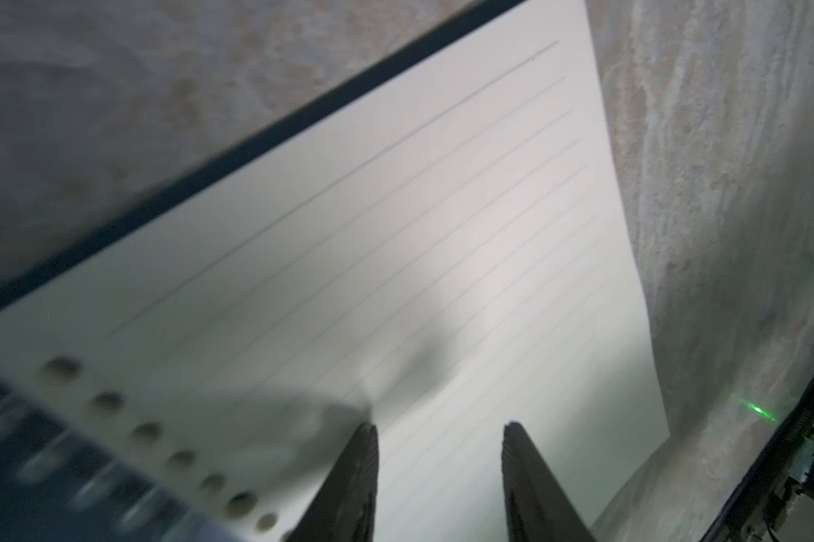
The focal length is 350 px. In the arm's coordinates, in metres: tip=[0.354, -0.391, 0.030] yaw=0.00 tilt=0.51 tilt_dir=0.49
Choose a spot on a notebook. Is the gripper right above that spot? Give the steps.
Notebook: pixel (399, 277)
Spot straight below the gripper: (419, 402)
Error right in the image ≈ -0.007 m
Error up in the image ≈ 0.040 m
Image right, in the arm's axes = (cos(yaw), sin(yaw)) = (cos(0.00), sin(0.00)) = (1.000, 0.000)
Image up, in the arm's axes = (-sin(yaw), cos(yaw)) = (0.000, 1.000)
Move = error right × image right + error up × image up = -0.007 × (1.000, 0.000) + 0.040 × (0.000, 1.000) = (-0.007, 0.040) m
New position = tip + move = (0.354, -0.391) + (-0.007, 0.040) = (0.347, -0.351) m
Distance to move = √((-0.007)² + 0.040²) = 0.041 m
Lined up (within 0.02 m)? 0.041 ≥ 0.02, so no
